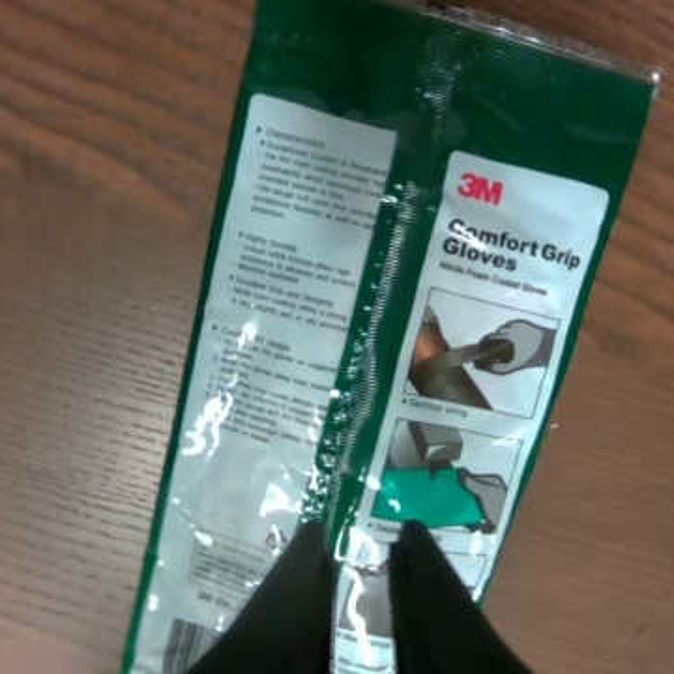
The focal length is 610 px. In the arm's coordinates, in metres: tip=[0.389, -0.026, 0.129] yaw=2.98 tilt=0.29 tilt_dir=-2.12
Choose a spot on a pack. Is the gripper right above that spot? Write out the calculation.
Pack: pixel (437, 131)
Spot straight below the gripper: (318, 371)
Error right in the image ≈ 0.040 m
Error up in the image ≈ 0.082 m
Image right, in the arm's axes = (cos(yaw), sin(yaw)) = (cos(2.98), sin(2.98)) = (-0.987, 0.161)
Image up, in the arm's axes = (-sin(yaw), cos(yaw)) = (-0.161, -0.987)
Move = error right * image right + error up * image up = 0.040 * (-0.987, 0.161) + 0.082 * (-0.161, -0.987) = (-0.053, -0.074) m
New position = tip + move = (0.389, -0.026) + (-0.053, -0.074) = (0.336, -0.100) m
Length of the move = sqrt((-0.053)^2 + (-0.074)^2) = 0.091 m
Lined up (within 0.02 m)? 0.091 >= 0.02, so no
